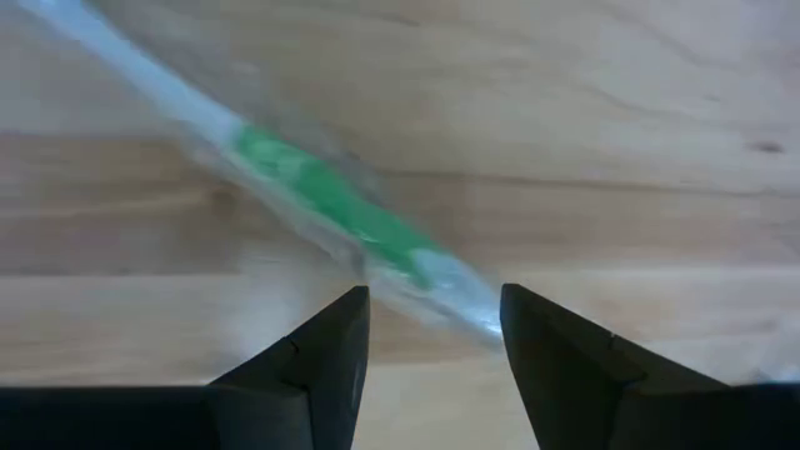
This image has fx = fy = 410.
The wrapped green-handled toothbrush @ (338,215) lies to the gripper's left.
In tool coordinates, the vertical delta from the gripper's pointing axis to the wrapped green-handled toothbrush @ (338,215) is 2.4 centimetres up.
